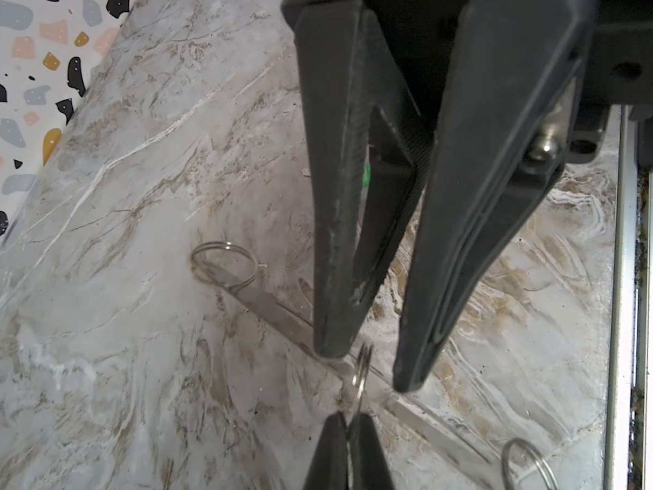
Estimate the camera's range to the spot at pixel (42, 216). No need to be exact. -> 52 cm.
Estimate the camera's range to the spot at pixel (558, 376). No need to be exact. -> 26 cm.
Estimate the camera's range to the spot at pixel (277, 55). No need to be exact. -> 47 cm.
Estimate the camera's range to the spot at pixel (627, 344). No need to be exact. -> 25 cm.
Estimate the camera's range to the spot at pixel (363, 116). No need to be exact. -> 9 cm.
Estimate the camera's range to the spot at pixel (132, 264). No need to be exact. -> 43 cm.
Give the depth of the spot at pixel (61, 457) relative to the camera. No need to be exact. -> 38 cm.
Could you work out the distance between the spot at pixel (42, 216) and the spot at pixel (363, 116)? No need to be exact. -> 57 cm.
